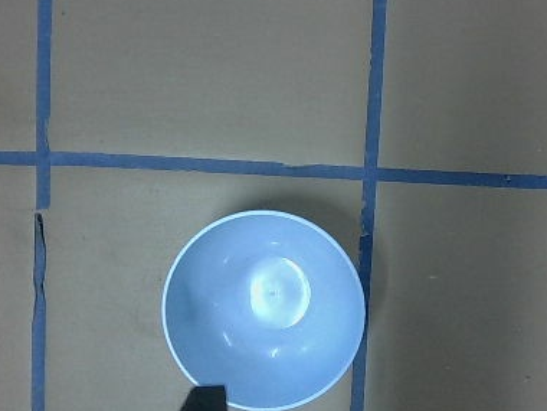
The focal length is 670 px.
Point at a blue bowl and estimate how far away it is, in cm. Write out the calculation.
Position in the image: (261, 307)
Edge pixels: (163, 310), (364, 310)
Size in pixels = 364 - 163 = 201 px
Real size ≈ 14.0 cm
Depth = focal length · real size / size in pixels = 670 · 14.0 / 201 = 46.7 cm
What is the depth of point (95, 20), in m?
0.49
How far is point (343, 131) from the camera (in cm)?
49.4
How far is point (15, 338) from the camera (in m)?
0.51
